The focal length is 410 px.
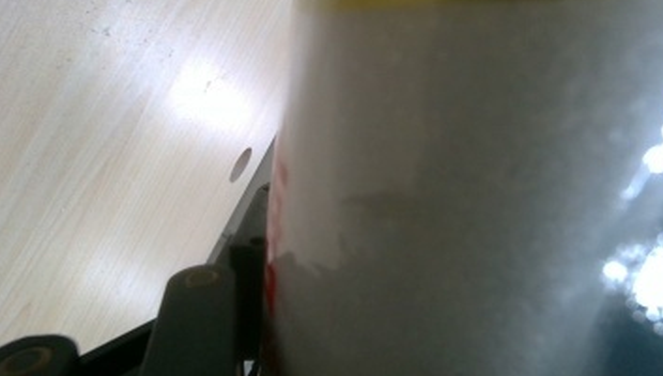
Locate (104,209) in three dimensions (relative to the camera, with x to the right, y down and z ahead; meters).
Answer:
(-0.152, 0.014, 0.272)

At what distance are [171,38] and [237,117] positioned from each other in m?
0.168

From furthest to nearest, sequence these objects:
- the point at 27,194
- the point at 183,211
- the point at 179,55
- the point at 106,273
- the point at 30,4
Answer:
the point at 183,211 > the point at 106,273 > the point at 179,55 > the point at 27,194 > the point at 30,4

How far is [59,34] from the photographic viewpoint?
16.7 cm

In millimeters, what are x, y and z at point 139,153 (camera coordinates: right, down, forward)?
(-131, -24, 277)

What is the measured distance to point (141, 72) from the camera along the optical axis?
23.3cm

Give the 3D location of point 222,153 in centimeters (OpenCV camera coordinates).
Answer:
(-11.4, -3.6, 42.5)

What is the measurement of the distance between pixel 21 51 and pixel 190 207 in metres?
0.276

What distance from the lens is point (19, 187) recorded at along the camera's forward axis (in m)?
0.191

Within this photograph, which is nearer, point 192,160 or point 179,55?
point 179,55

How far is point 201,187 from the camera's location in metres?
0.421

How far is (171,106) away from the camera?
0.283 m

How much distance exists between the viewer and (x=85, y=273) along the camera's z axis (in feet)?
0.966

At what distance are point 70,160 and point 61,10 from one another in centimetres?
8.2

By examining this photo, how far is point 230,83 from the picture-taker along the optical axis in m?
0.356

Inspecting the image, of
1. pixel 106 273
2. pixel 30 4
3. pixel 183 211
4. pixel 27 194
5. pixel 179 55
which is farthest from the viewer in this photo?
pixel 183 211

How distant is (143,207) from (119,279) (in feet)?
0.250

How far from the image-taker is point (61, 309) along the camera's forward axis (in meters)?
0.287

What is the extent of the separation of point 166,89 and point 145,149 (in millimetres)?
46

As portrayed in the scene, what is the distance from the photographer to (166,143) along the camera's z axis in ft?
0.999

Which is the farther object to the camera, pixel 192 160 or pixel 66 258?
pixel 192 160

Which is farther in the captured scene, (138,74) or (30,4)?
(138,74)

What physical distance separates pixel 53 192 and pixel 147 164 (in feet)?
0.272
